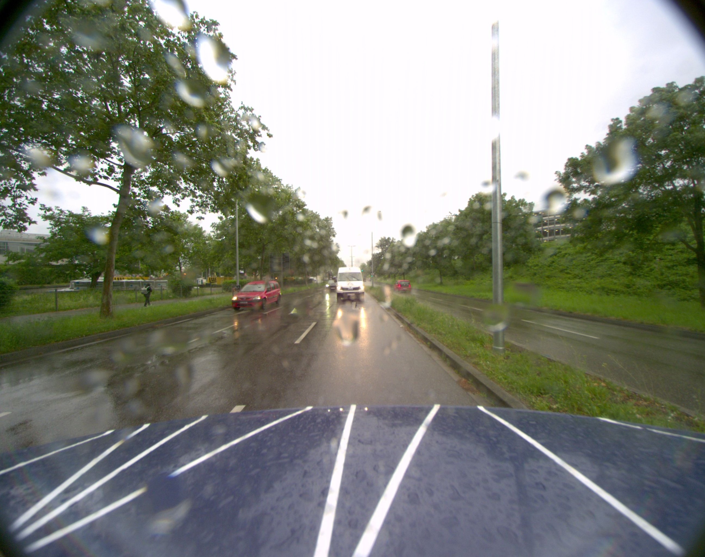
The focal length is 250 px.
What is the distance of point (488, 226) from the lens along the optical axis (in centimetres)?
2185

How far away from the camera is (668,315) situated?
8836mm

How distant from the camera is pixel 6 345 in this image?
549 centimetres

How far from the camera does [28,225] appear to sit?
9125mm

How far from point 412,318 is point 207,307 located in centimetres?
1148

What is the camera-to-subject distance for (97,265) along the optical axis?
2311 cm

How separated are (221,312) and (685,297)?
2383 centimetres

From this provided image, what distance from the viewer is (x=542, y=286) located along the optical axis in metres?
21.7

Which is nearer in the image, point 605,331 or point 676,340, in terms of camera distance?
point 676,340

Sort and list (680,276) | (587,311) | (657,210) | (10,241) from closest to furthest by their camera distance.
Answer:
(657,210) → (587,311) → (680,276) → (10,241)

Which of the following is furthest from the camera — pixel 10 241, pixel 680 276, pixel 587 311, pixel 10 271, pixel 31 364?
pixel 10 241

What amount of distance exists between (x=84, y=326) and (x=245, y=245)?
1815 cm

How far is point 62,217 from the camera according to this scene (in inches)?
910

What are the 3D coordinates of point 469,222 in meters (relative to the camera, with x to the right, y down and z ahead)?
(11.08, -5.59, 23.75)

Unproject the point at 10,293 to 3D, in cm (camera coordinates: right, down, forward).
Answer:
(-1764, 64, 1271)

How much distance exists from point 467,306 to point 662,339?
7.91 m

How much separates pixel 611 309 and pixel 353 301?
1328cm

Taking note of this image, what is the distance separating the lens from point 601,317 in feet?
32.8

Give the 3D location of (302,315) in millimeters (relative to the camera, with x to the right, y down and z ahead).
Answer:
(-2439, 1613, 11712)

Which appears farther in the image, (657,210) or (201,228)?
(201,228)

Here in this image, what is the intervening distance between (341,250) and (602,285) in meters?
52.2

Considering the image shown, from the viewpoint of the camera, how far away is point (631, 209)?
33.7 ft

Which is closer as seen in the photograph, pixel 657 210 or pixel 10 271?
pixel 657 210
